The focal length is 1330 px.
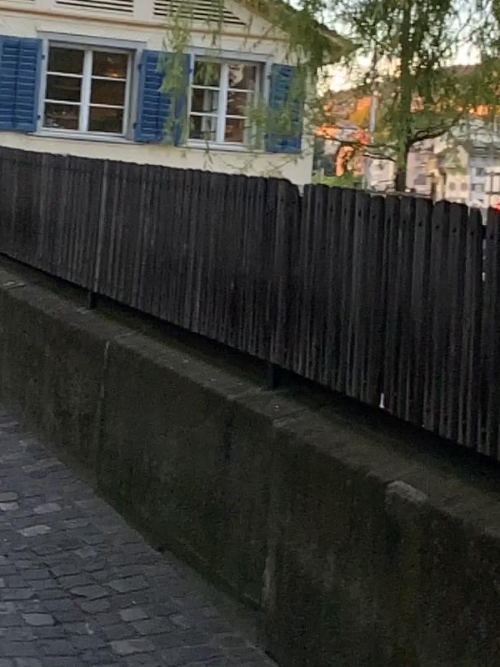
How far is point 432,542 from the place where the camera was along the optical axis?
3164 mm

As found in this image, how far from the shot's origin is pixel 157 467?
4.78 m

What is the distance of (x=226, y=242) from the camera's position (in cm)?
447

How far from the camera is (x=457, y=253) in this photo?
3.31 m

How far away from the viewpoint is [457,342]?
3.29 metres

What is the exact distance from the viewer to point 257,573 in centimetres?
402

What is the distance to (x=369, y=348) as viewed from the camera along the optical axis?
3.67 meters

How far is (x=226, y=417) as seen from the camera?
14.1 feet

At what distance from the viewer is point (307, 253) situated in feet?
13.1
